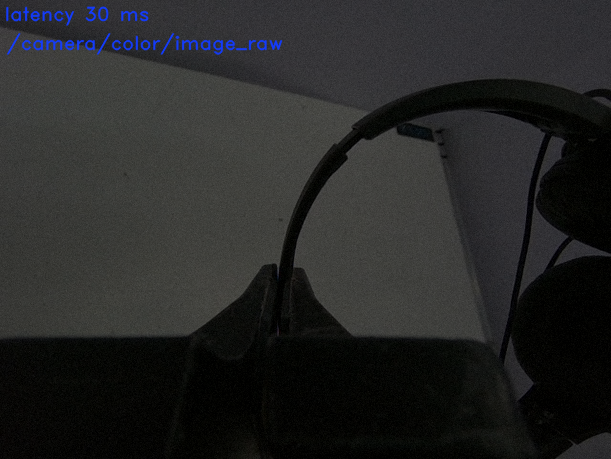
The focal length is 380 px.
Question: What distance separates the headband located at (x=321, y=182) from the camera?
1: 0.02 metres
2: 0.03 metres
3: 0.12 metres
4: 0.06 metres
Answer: 3

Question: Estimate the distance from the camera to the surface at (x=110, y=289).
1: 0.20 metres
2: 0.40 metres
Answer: 2

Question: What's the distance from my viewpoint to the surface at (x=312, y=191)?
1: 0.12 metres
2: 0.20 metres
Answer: 1

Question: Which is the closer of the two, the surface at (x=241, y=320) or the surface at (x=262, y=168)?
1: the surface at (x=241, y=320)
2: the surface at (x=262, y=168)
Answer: 1

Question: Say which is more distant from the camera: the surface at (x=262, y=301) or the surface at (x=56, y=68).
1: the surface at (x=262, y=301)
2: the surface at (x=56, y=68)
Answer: 2

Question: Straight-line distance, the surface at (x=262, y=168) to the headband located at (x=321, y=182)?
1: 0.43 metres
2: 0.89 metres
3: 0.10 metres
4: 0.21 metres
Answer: 1

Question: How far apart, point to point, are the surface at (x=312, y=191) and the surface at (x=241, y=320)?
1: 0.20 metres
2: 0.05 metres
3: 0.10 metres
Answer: 2

